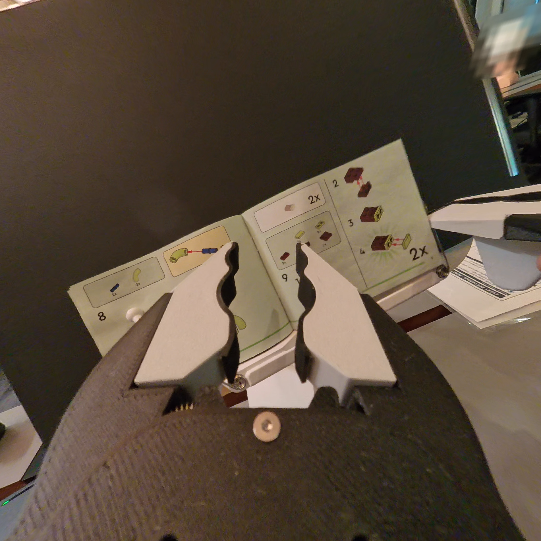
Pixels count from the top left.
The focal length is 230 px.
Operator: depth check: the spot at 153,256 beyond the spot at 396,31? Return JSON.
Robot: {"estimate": false}
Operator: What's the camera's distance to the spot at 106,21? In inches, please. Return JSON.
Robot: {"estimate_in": 6.4}
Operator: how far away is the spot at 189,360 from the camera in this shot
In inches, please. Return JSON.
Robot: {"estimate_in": 2.7}
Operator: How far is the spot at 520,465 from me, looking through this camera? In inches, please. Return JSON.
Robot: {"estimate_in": 7.2}
